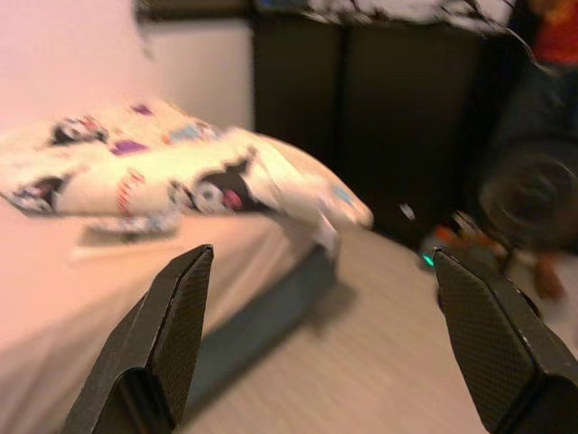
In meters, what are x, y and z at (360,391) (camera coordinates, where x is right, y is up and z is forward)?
(0.192, -0.474, 0.968)

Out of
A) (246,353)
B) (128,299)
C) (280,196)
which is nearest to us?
(128,299)

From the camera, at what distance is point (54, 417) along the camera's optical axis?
0.571 m

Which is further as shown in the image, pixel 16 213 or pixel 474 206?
pixel 474 206

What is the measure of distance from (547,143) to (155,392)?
115.7 centimetres

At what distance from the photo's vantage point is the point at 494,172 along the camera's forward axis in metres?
1.045

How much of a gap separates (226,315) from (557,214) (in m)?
0.876

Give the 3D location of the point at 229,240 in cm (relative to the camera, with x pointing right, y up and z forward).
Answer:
(-11.9, -5.7, 74.7)

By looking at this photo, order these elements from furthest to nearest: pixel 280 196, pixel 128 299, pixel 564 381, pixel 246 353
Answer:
pixel 246 353 > pixel 280 196 > pixel 128 299 > pixel 564 381

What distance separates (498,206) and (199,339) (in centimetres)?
112.9

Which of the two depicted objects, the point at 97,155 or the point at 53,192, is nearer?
the point at 53,192

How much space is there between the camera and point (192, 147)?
2.929ft

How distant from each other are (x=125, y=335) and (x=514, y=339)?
0.255 feet

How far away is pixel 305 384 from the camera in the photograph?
989mm

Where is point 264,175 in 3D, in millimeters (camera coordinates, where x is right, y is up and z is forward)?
(-51, 78, 780)

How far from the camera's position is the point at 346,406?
0.933 meters

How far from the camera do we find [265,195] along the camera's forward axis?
2.554 feet

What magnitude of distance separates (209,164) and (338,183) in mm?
299

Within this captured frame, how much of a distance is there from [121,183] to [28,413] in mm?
441

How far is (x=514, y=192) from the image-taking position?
1.009 m

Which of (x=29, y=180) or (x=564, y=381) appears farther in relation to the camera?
(x=29, y=180)

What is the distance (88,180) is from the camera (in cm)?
79.7

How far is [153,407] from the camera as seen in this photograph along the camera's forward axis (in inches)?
2.73
